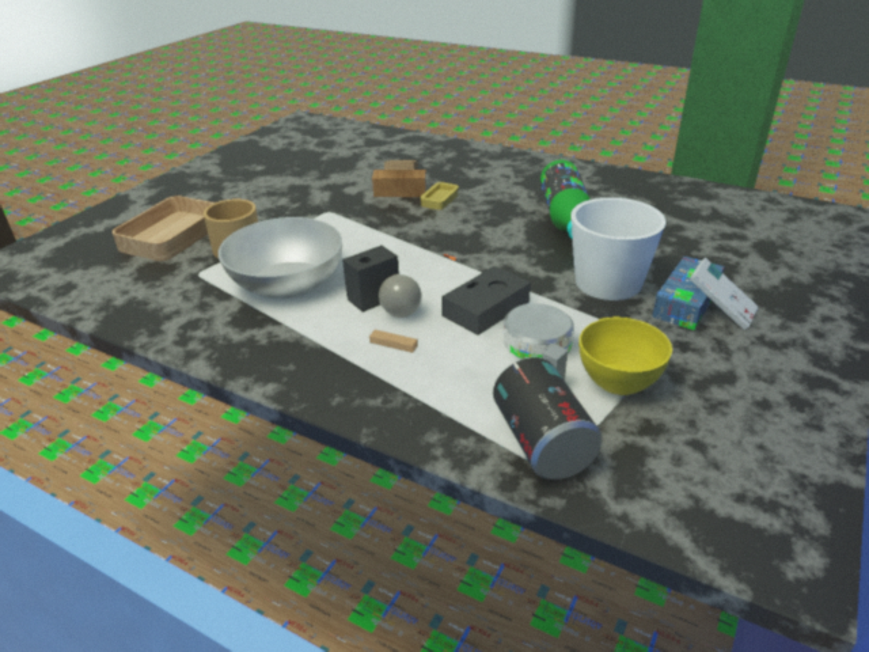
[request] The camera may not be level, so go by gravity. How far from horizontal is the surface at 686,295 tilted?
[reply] 1°
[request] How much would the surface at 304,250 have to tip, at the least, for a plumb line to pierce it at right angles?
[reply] 45°
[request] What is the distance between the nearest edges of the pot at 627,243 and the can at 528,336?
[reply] 3.6 inches
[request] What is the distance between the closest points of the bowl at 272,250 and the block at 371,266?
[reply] 0.9 inches
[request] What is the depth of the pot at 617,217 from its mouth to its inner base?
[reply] 3.9 inches
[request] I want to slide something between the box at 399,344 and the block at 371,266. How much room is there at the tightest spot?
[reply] 2.3 inches
